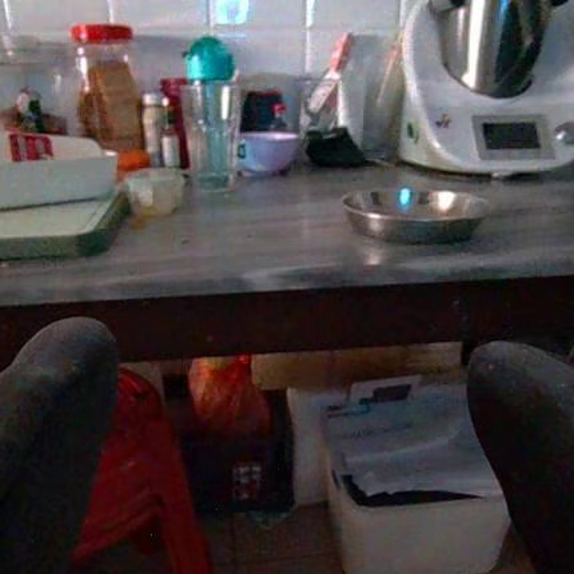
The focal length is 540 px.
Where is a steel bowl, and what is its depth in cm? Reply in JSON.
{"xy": [441, 207], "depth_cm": 59.7}
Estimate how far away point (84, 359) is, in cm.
8.5
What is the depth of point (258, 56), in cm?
103.5
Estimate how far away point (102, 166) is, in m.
0.641
